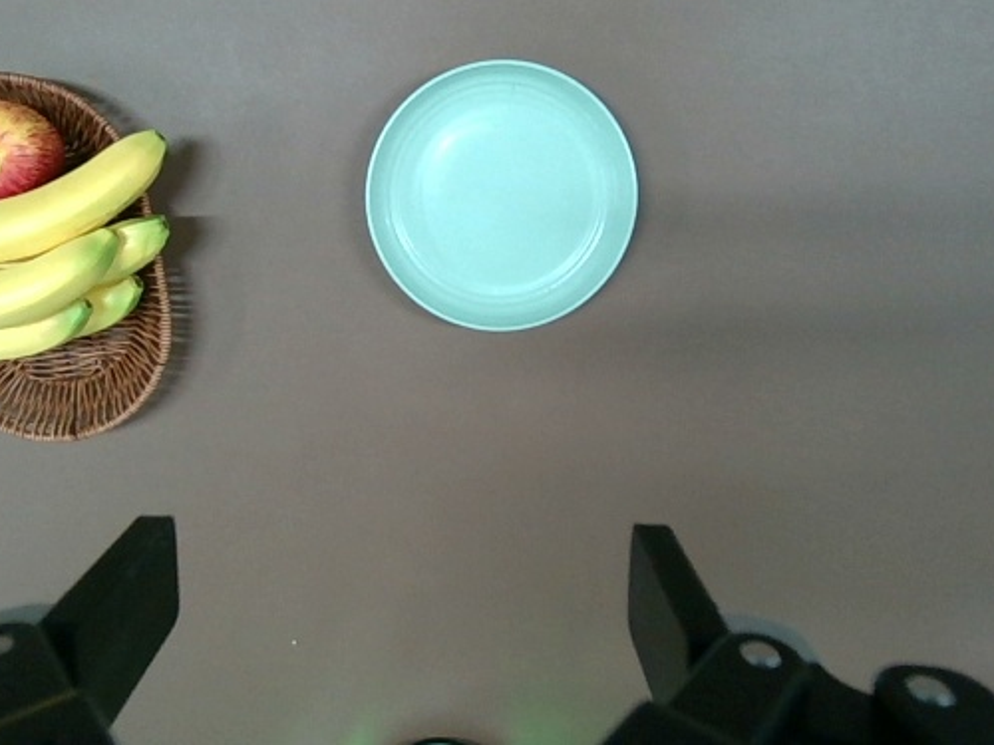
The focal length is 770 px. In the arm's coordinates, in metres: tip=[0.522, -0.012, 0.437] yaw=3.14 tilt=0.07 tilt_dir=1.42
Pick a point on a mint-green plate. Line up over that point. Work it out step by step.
Mint-green plate: pixel (501, 173)
Where the gripper would land: (446, 269)
Gap right in the image ≈ 0.043 m
Gap up in the image ≈ 0.072 m
Image right, in the arm's axes = (cos(yaw), sin(yaw)) = (cos(3.14), sin(3.14)) = (-1.000, 0.002)
Image up, in the arm's axes = (-sin(yaw), cos(yaw)) = (-0.002, -1.000)
Move = gap right * image right + gap up * image up = 0.043 * (-1.000, 0.002) + 0.072 * (-0.002, -1.000) = (-0.043, -0.072) m
Target = tip + move = (0.522, -0.012) + (-0.043, -0.072) = (0.479, -0.084) m
Length of the move = sqrt((-0.043)^2 + (-0.072)^2) = 0.084 m
Lined up before the move (within 0.02 m)? 0.084 >= 0.02, so no
